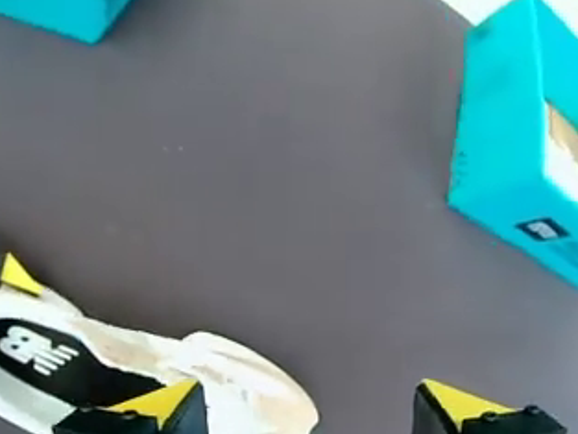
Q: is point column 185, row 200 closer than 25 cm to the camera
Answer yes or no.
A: No.
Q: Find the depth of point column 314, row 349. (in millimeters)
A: About 342 mm.
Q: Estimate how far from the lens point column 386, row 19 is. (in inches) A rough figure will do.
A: About 18 in.
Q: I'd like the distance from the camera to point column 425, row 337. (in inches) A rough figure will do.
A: About 15 in.
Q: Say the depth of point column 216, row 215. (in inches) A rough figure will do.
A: About 13 in.
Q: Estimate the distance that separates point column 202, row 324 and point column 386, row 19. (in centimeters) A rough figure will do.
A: About 42 cm.
